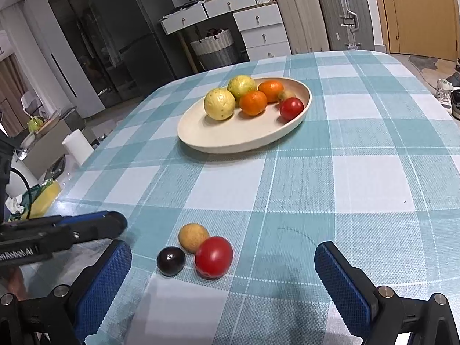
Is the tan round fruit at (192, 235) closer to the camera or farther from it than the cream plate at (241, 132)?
Closer

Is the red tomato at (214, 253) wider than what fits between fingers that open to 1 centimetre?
Yes

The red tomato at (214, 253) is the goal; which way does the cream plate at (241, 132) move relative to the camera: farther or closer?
Closer

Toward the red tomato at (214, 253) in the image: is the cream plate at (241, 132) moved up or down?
Down

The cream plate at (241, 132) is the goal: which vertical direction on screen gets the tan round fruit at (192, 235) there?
Up

